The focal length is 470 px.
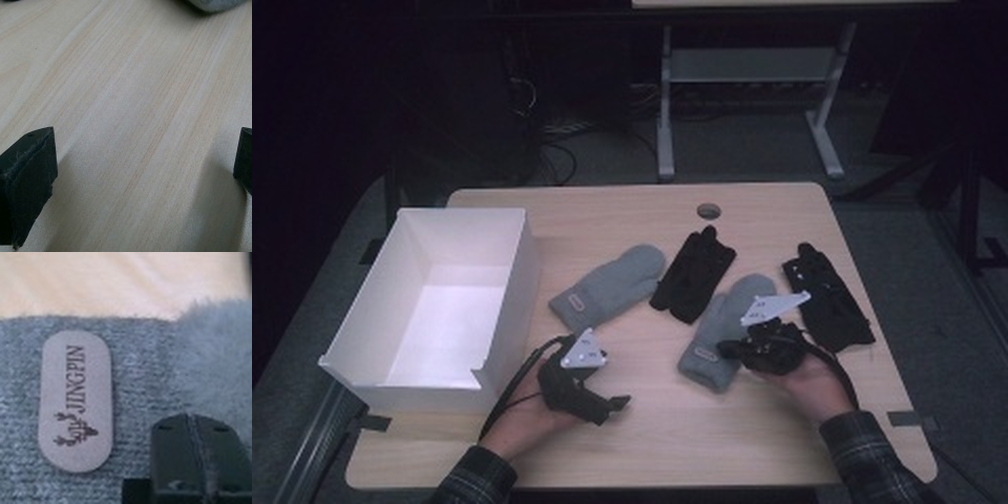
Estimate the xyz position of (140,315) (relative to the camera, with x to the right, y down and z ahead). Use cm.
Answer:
(0.5, -2.2, 16.6)

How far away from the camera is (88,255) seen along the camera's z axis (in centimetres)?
18.3

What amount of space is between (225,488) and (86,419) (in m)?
0.051

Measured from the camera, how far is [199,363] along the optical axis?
137 millimetres

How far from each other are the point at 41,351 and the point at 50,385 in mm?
15

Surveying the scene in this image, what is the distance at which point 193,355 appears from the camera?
14.0cm

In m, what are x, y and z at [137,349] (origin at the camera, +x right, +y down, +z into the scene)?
(0.004, -0.009, 0.145)

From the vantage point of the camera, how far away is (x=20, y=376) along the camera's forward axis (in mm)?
132

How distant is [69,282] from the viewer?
17.7 cm

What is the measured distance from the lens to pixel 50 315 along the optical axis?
6.28 inches

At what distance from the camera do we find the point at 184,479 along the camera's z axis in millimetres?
80

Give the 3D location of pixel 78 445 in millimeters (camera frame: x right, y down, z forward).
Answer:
(-12, 17, 113)

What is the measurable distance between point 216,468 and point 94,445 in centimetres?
3.9

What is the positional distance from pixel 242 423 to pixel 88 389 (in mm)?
42

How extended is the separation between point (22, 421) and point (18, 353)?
0.80 inches

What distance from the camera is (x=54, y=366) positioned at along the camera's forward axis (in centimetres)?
13.4

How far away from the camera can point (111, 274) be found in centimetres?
17.7

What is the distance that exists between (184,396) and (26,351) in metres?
0.049
